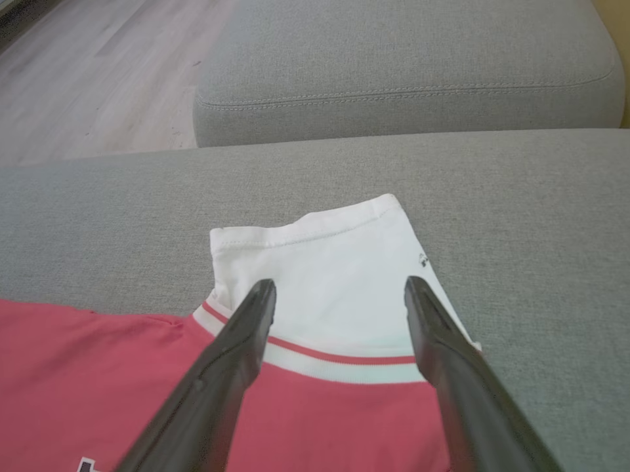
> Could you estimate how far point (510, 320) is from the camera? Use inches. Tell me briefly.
The distance from the camera to point (510, 320) is 6 inches.
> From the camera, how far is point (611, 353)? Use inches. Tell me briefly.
Relative to the camera, point (611, 353) sits at a depth of 6 inches.
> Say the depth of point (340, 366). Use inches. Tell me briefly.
Measured from the camera, point (340, 366) is 6 inches away.
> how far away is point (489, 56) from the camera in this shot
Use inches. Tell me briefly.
The estimated depth of point (489, 56) from the camera is 14 inches.
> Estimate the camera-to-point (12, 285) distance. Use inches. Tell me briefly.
In this image, the depth of point (12, 285) is roughly 10 inches.
